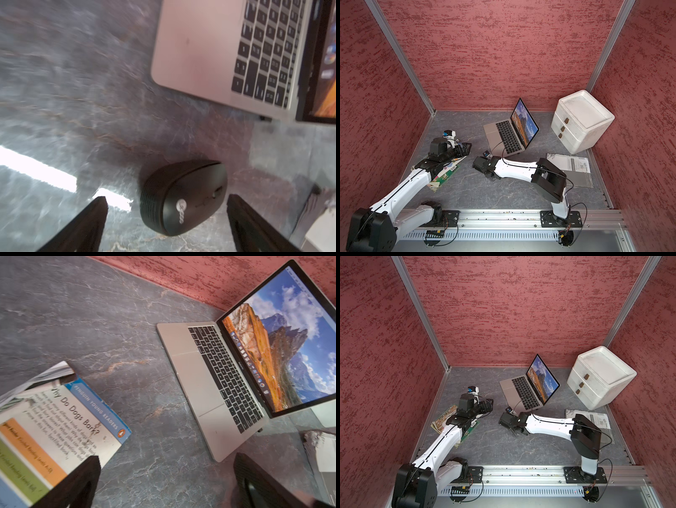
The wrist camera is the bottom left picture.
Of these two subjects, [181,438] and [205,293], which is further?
[205,293]

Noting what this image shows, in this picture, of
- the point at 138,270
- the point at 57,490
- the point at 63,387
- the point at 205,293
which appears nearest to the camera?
the point at 57,490

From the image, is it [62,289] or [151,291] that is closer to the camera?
[62,289]

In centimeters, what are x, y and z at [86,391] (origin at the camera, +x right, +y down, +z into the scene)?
(-12.5, 1.4, 21.6)

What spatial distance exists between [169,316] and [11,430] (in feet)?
1.164

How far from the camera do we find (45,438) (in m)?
0.174

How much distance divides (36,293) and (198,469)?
0.415m

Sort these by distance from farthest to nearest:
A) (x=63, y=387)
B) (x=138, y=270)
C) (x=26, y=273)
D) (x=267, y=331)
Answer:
(x=138, y=270) → (x=267, y=331) → (x=26, y=273) → (x=63, y=387)

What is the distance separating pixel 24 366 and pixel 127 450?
0.616 ft

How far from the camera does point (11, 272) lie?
0.247 metres

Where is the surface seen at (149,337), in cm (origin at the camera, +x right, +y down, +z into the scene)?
(-4.3, -9.4, 32.0)

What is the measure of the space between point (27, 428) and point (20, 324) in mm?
161

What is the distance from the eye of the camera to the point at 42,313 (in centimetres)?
24.2

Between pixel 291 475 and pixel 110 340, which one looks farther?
pixel 291 475

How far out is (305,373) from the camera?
0.325 metres

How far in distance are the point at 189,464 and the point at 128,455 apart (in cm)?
10.8

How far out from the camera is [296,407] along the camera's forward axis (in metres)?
0.337

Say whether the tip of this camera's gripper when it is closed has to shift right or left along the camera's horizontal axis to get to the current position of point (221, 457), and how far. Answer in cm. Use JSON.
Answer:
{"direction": "right", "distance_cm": 10.2}

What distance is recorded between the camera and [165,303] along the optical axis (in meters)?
0.390

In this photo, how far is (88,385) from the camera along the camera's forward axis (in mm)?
229

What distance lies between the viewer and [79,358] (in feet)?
0.788

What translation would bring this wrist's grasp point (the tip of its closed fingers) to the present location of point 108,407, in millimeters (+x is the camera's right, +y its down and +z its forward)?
(-92, -12, 123)

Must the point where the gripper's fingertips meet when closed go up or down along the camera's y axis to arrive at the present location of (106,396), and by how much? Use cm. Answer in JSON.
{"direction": "up", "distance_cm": 2.7}

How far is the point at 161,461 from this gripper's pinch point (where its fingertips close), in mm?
153

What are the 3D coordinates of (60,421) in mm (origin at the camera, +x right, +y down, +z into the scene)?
(-143, 49, 188)

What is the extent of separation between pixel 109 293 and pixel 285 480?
567 mm

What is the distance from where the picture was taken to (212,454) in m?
0.263
